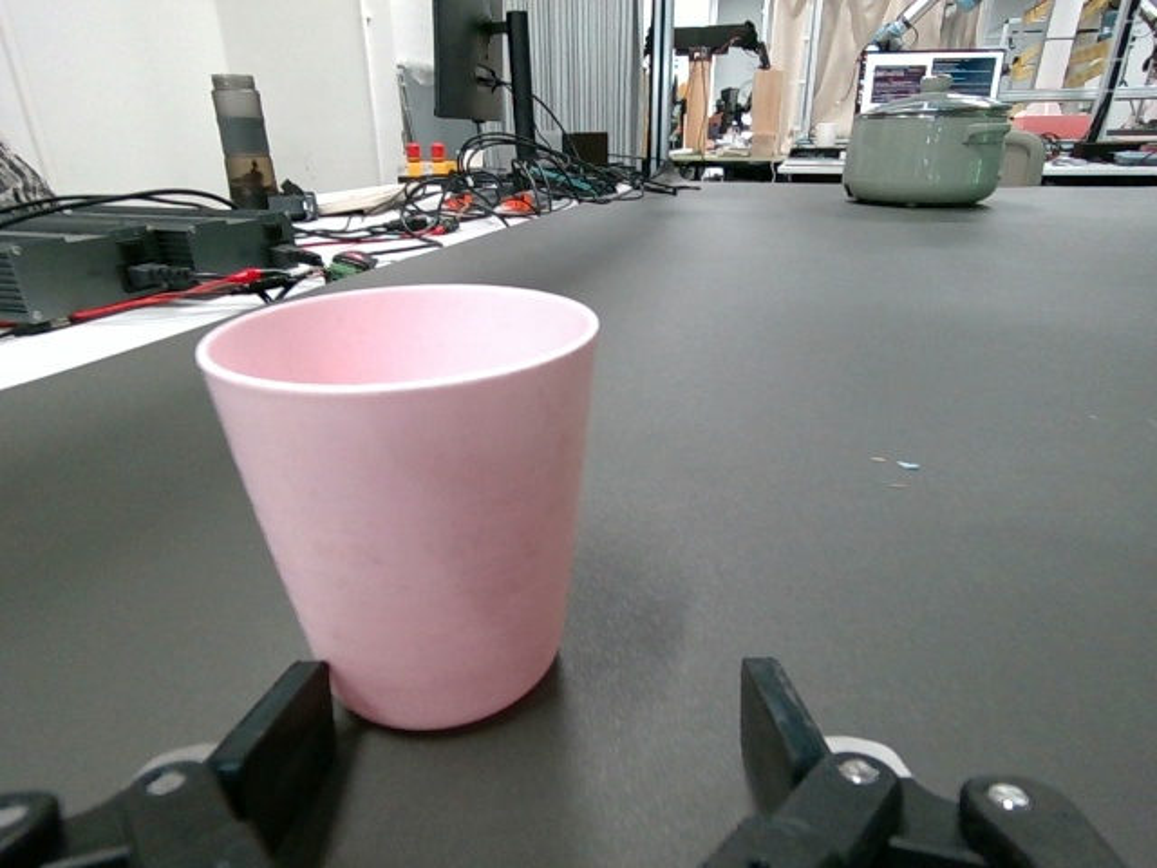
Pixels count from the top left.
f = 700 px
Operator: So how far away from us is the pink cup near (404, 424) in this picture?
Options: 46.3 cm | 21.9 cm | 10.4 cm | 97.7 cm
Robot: 10.4 cm
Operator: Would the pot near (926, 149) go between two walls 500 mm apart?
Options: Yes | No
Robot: Yes
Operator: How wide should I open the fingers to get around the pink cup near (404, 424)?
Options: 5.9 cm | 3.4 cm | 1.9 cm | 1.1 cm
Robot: 5.9 cm
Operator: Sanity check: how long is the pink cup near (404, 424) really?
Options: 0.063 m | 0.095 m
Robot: 0.095 m
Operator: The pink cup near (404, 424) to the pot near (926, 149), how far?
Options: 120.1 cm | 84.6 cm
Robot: 120.1 cm
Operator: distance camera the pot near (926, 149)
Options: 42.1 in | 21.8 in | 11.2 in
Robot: 42.1 in
